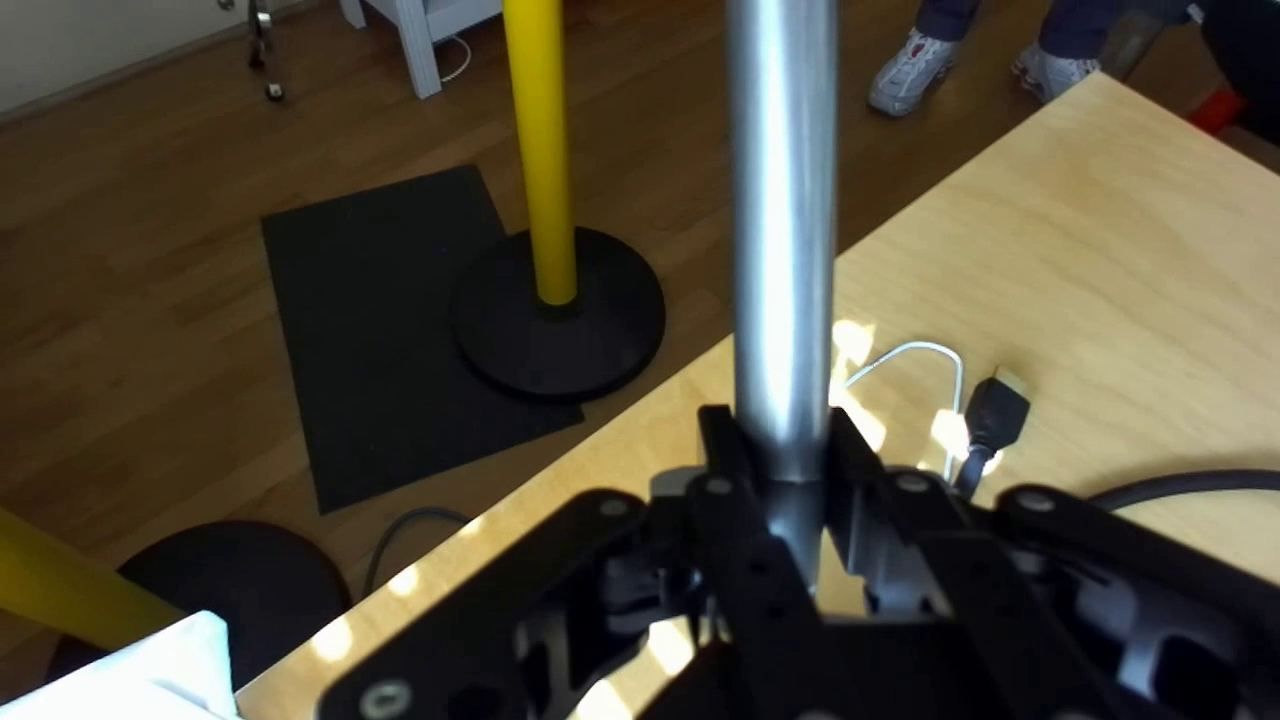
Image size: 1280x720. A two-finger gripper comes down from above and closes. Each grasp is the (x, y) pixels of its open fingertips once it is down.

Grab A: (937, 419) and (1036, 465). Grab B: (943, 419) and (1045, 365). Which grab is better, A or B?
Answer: A

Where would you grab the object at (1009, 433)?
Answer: [[916, 400], [1069, 456]]

